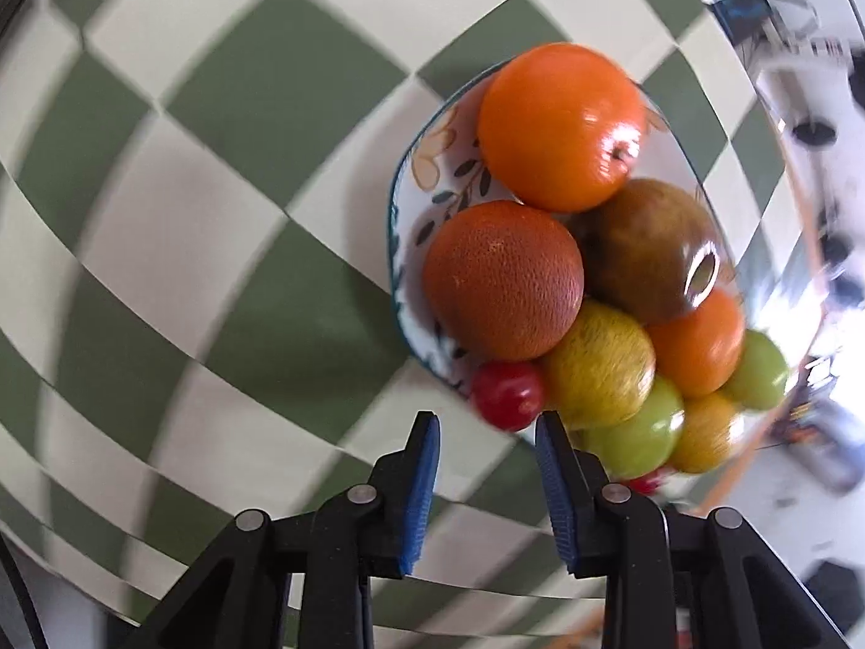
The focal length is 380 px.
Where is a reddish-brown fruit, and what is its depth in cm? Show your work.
Location: (504, 278)
Opposite edges: (429, 246), (576, 313)
Apparent size = sqrt((576 - 429)**2 + (313 - 246)**2) = 162 px
Physical size ~ 5.9 cm
Distance from the camera = focal length * physical size / apparent size = 380 * 5.9 / 162 = 13.8 cm
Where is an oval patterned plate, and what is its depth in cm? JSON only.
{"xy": [442, 174], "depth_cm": 14.5}
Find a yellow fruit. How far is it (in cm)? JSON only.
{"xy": [713, 425], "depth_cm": 20.1}
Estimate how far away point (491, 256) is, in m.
0.126
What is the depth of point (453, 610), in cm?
24.3
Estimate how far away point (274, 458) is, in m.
0.155
